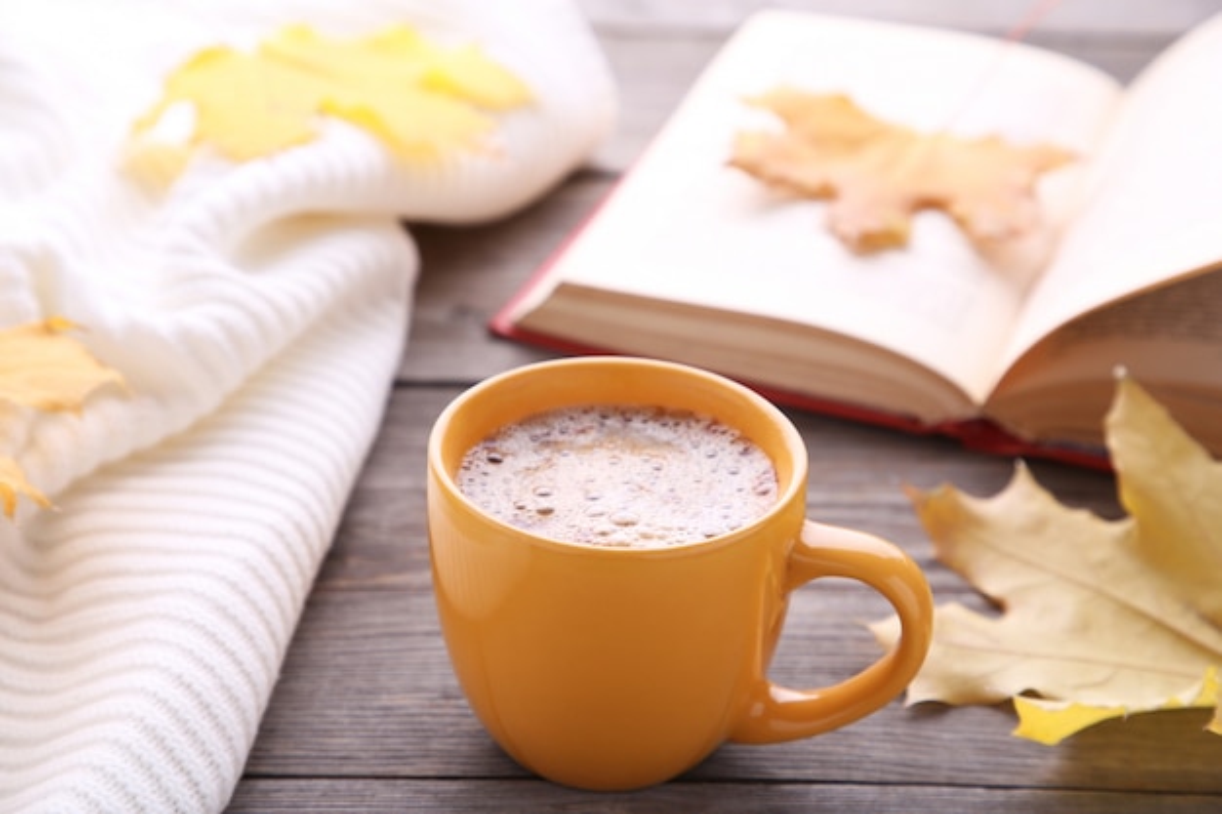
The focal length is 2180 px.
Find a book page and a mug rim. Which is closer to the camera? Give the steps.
Book page: at (793, 243), depth ≈ 67.6 cm
Mug rim: at (647, 364), depth ≈ 50.1 cm
Compare the depths: 50.1 < 67.6
Answer: mug rim
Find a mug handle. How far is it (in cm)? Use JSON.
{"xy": [875, 678], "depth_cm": 48.6}
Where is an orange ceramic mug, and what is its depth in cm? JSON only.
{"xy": [643, 611], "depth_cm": 45.1}
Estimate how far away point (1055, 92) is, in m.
0.80
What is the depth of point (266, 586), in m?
0.52
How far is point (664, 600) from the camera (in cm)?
45.1
